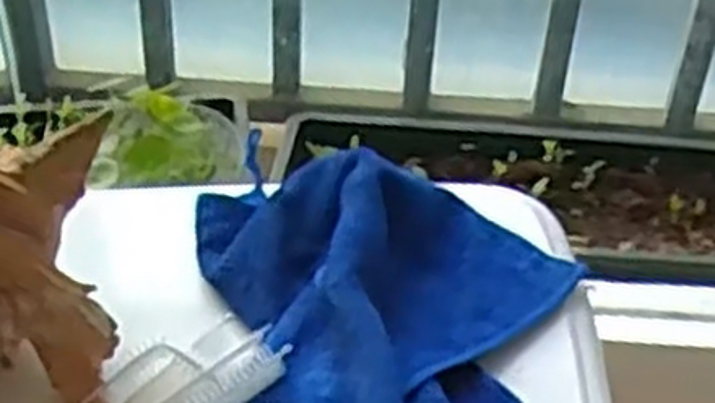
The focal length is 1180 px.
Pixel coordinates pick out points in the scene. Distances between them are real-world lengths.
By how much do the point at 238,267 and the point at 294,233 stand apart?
0.110 feet

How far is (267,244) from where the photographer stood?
21.43 inches

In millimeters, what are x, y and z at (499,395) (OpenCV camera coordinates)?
(59, 81, 495)

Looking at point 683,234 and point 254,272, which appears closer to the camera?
point 254,272

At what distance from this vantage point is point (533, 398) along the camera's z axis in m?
0.500

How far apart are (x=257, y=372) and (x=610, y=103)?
0.677 m

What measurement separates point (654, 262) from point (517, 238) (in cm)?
39.4

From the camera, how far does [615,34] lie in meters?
1.049

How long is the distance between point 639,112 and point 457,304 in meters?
0.598

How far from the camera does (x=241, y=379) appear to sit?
48.4 centimetres

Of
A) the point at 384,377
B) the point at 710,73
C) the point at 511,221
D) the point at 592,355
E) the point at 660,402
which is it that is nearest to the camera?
the point at 384,377

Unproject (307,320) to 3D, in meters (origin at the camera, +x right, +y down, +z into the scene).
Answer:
(-0.021, 0.052, 0.508)

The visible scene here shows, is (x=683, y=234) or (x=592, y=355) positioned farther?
(x=683, y=234)

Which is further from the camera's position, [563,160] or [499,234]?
[563,160]

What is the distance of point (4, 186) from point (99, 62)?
742 millimetres

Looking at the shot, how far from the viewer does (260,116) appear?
1.075 m

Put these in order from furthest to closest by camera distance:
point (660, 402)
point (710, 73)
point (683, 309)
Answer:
1. point (710, 73)
2. point (660, 402)
3. point (683, 309)

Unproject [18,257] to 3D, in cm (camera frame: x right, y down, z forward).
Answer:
(-13.4, 2.2, 45.7)

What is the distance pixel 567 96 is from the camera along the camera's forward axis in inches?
42.82

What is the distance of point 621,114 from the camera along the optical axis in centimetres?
108.5

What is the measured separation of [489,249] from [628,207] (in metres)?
0.469

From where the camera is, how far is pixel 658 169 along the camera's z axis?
3.324 feet

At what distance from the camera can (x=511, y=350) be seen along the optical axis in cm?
51.7
